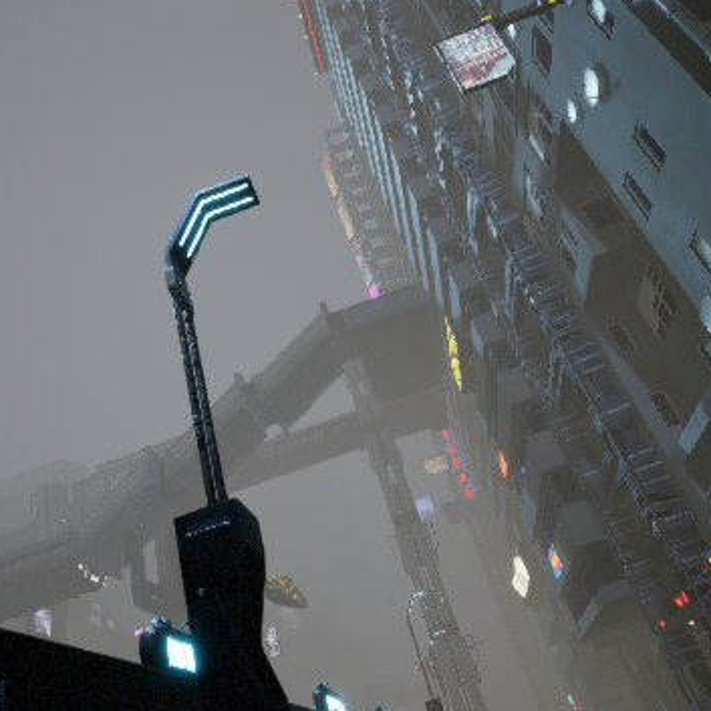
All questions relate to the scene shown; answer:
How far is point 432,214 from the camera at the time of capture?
1267 inches

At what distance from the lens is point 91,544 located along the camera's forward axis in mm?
37243

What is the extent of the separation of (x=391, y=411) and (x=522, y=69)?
1538 inches

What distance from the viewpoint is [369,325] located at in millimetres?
41116

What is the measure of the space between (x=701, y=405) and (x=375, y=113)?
25.2 m

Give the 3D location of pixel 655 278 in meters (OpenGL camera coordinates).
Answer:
(9.48, 2.28, -20.97)

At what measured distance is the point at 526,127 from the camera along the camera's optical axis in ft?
76.8

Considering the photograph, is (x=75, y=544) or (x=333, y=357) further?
(x=333, y=357)

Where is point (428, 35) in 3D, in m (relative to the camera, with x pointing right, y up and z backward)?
(3.51, 15.42, -33.67)

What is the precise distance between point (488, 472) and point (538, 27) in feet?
130

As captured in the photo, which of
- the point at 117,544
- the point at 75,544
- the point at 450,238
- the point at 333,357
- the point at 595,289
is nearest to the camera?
the point at 595,289

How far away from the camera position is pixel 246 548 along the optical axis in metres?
5.54

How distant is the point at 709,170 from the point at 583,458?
1141 cm

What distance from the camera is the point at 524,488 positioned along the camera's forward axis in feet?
92.8

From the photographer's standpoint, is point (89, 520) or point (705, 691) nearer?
point (705, 691)

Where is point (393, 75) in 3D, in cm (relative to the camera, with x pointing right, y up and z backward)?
(188, 1379, -3424)

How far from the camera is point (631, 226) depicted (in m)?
21.3

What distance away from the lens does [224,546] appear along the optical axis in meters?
5.02

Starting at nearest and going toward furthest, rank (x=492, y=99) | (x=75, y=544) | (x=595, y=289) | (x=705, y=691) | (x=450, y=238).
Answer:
1. (x=705, y=691)
2. (x=595, y=289)
3. (x=492, y=99)
4. (x=450, y=238)
5. (x=75, y=544)

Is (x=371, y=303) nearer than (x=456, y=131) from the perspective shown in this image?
No

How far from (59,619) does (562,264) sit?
4953cm

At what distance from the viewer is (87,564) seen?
37159 millimetres

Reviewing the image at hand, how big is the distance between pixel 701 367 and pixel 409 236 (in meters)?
21.6
